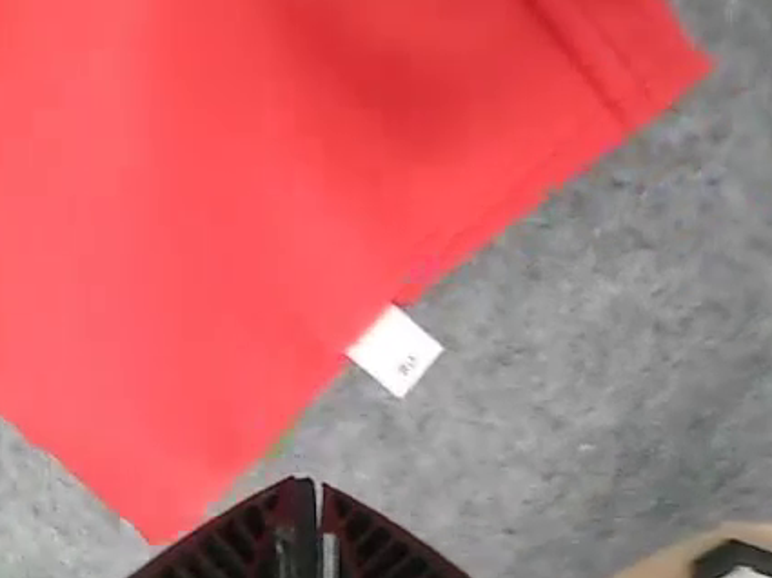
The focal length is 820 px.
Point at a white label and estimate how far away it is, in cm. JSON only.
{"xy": [395, 351], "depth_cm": 20.7}
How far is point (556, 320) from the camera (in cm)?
20.5
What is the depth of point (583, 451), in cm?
22.0
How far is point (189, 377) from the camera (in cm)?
20.4
